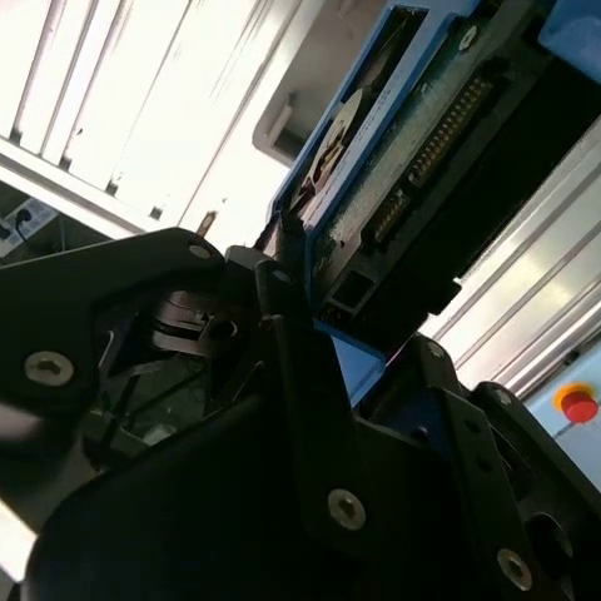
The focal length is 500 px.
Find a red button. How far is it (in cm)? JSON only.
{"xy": [580, 407], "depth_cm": 44.9}
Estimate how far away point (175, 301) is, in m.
0.104
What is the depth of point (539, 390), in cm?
48.2
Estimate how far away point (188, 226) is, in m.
0.421
